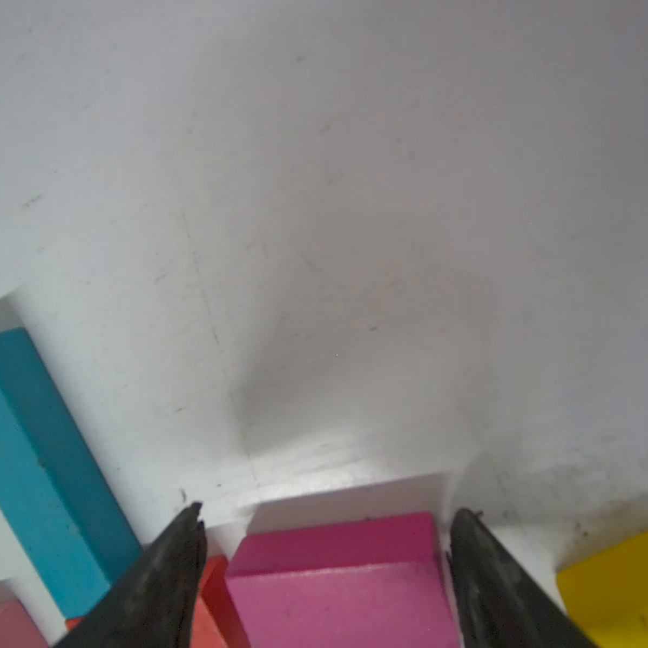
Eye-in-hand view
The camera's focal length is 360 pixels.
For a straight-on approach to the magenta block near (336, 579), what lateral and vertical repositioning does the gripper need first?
Move the gripper 0.5 centimeters to the right and 0.9 centimeters down.
